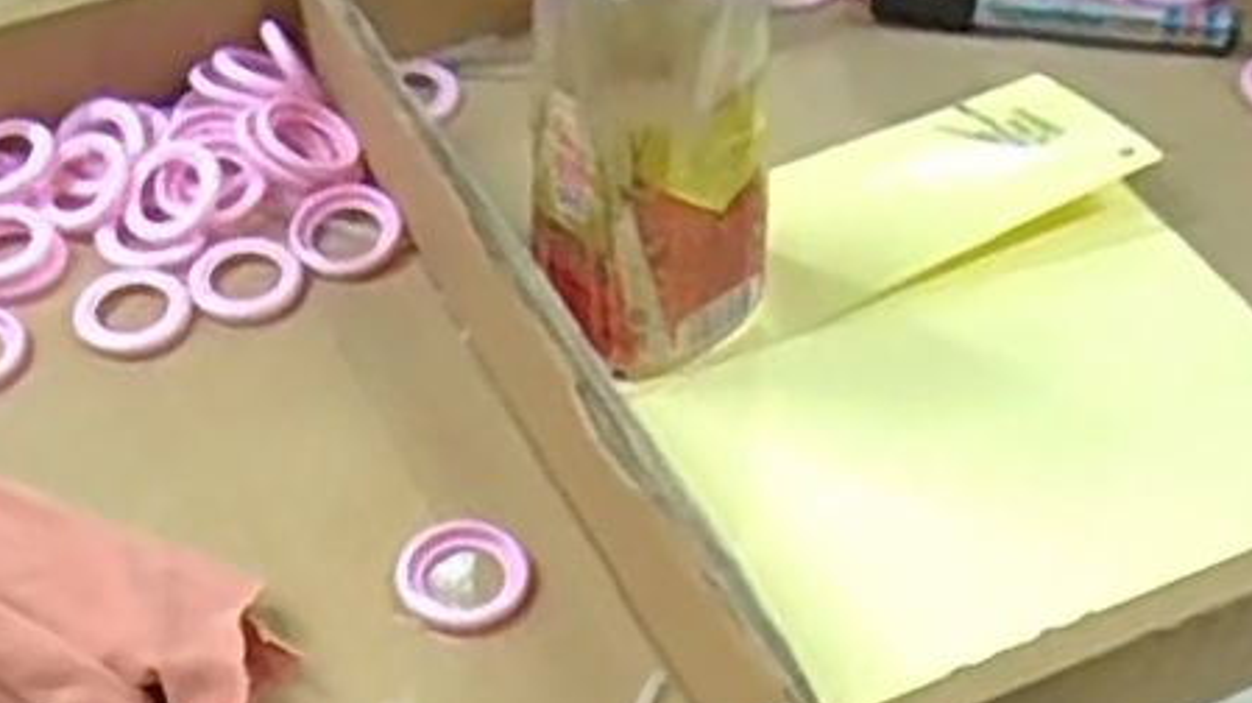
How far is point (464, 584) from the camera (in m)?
0.513
